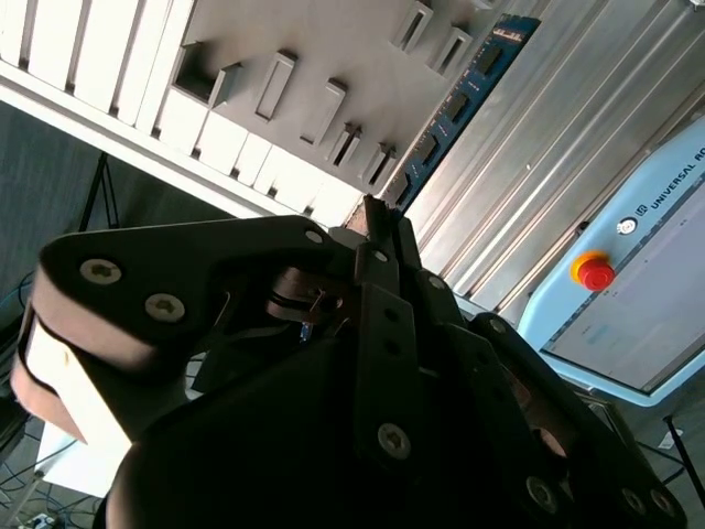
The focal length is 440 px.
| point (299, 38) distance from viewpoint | 35.2cm |
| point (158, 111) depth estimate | 39.5cm |
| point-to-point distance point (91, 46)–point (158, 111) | 7.0cm |
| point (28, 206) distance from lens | 141.0cm |
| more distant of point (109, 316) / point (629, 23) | point (629, 23) |
